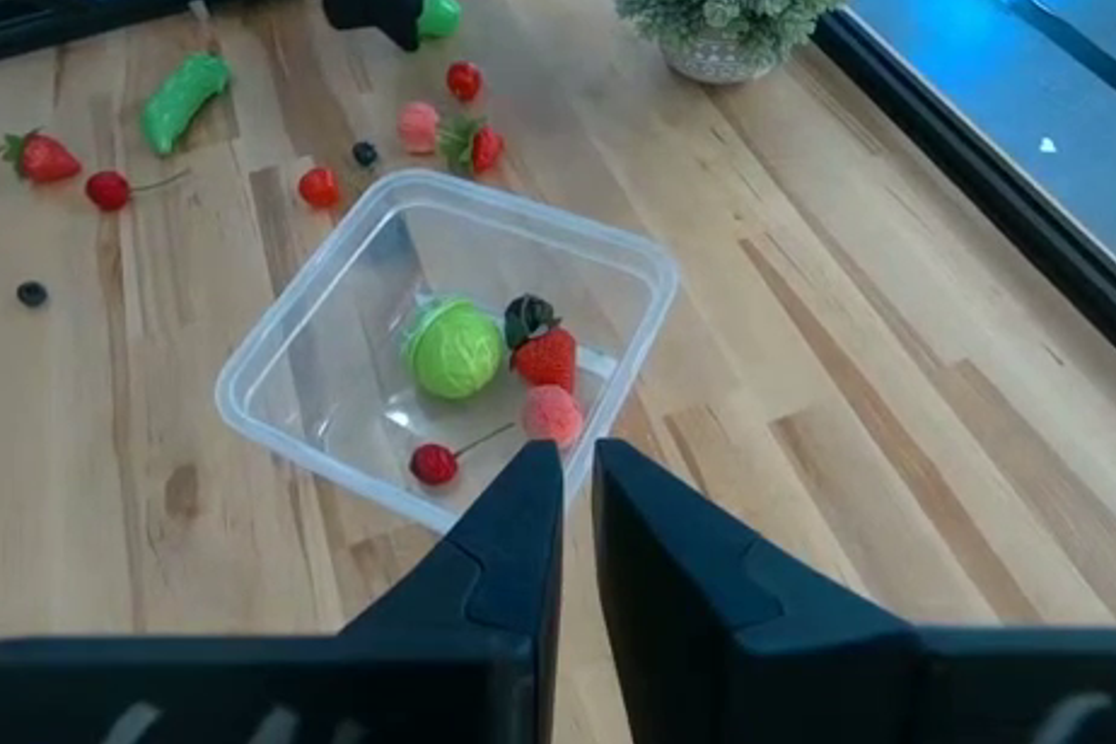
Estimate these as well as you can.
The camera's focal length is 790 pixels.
If you sort the green ball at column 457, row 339 and the strawberry at column 39, row 155 by negative x ascending, which is at index 0, the strawberry at column 39, row 155 or the green ball?
The green ball.

In a Ken Burns effect going from the green ball to the strawberry at column 39, row 155, does the view drift right or left?
Left.

Starting a slow downward pan at the top of the picture, which would a viewer see before the other: the strawberry at column 39, row 155 or the green ball?
The strawberry.

If the gripper ignored the item closer to the image's top edge, which of the green ball or the strawberry at column 39, row 155 would it pick?
The green ball.

